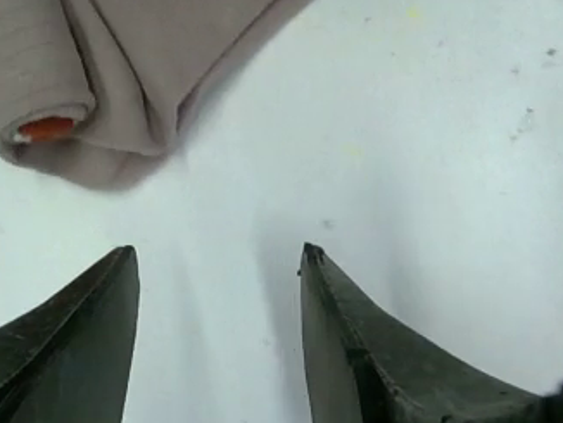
Input: Does reaching the tight tube at (33, 76) mean moving the hand left or right?
Output: Left.
Input: Under 10 centimetres from my fingertips to the roll at (11, 42)? (Y/N)
Output: Y.
Input: From this vantage point, how far off is the tight tube at (33, 76) (cm)?
Output: 17.4 centimetres.
